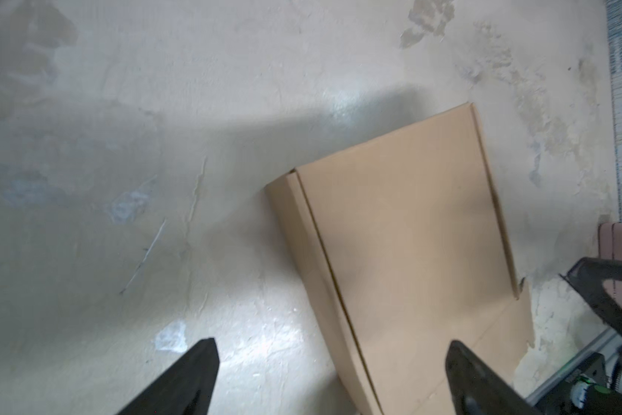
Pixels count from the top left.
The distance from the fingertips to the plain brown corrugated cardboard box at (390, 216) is 8 cm.
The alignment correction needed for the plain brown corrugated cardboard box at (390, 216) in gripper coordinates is 3 cm to the right and 2 cm up.
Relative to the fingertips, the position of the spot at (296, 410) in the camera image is lower.
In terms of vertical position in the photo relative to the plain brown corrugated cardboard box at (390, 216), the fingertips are further down.
